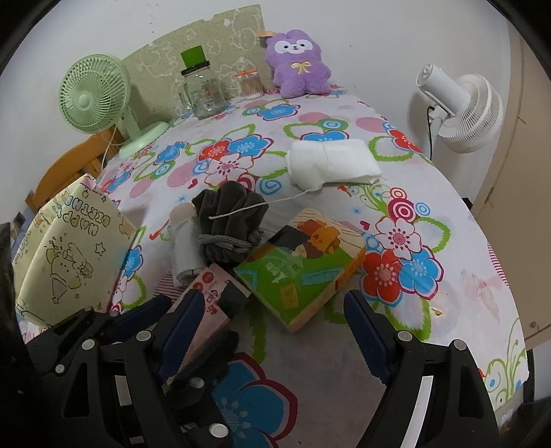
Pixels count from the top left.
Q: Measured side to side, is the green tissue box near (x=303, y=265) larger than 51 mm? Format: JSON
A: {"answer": true}
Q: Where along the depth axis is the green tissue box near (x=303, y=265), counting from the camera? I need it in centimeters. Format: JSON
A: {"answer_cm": 12.2}
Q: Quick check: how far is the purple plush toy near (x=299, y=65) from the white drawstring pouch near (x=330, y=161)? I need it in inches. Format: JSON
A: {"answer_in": 14.2}
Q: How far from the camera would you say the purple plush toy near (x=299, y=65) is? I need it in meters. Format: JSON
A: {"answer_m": 0.358}
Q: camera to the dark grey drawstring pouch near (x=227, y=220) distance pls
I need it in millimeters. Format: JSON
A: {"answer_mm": 144}
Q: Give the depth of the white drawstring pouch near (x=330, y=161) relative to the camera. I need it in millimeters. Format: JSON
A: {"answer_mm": 179}
